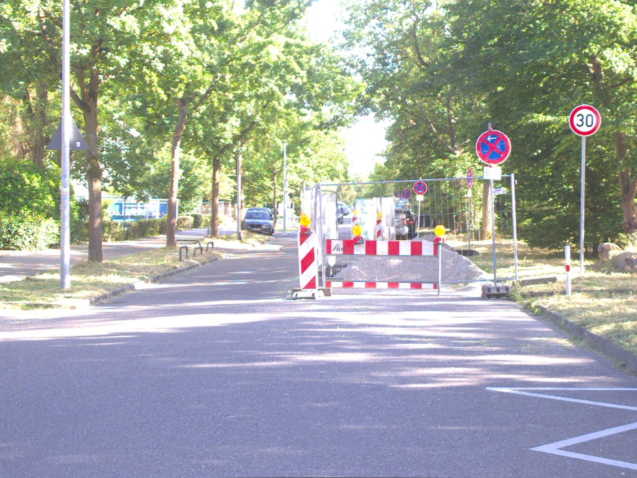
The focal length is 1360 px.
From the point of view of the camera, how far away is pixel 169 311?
22.1 meters

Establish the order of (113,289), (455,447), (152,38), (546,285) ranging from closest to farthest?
1. (455,447)
2. (546,285)
3. (113,289)
4. (152,38)

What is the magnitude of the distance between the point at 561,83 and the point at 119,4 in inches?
454

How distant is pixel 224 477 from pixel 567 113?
2413 centimetres

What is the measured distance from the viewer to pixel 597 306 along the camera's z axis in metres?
18.9

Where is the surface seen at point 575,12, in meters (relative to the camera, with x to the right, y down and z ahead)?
(5.97, -5.22, 31.58)

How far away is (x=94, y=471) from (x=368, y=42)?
2160 inches

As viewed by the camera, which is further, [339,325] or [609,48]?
[609,48]

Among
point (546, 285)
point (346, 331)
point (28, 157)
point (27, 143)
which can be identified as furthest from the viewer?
point (27, 143)

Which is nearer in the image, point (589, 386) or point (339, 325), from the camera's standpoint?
point (589, 386)

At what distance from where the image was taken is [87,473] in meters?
8.14

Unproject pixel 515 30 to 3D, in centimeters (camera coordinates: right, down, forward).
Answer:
(452, -476, 3127)

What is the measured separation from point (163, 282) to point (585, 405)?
21207mm

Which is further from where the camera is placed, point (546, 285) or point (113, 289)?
point (113, 289)

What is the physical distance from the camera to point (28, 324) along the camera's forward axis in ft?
66.9

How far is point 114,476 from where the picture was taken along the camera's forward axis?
8.06 metres

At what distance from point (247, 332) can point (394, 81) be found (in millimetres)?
46545

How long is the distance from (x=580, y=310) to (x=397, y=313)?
285 centimetres

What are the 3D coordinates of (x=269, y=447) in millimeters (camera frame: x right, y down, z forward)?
(-322, 1356, 8949)

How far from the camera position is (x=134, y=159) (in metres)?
65.1

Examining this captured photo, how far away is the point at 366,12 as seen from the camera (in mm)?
61097

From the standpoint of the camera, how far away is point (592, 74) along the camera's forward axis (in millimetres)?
32462

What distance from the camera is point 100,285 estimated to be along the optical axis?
2656 centimetres
